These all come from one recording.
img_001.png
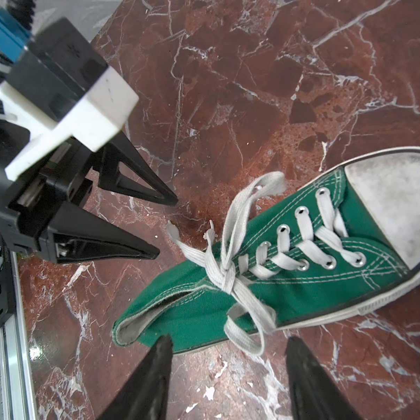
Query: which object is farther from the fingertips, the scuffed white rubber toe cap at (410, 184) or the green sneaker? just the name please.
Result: The scuffed white rubber toe cap
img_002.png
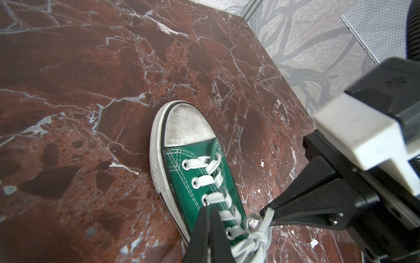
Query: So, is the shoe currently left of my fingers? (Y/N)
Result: Y
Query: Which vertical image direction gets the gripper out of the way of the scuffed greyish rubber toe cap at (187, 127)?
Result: Down
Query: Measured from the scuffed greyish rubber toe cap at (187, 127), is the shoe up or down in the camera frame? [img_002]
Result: Down
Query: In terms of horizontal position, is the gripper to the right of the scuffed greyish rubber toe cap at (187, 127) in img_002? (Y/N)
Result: Y
